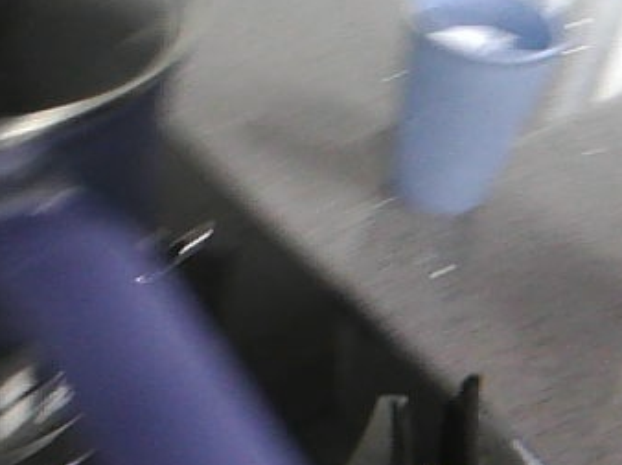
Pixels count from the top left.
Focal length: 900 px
**If the light-blue cup slid sideways at a constant speed, which way, right or left, would get it out of the photo later?**
Left

**In the picture, is moving to the light-blue cup from the centre a move towards or away from the left edge?**
Away from

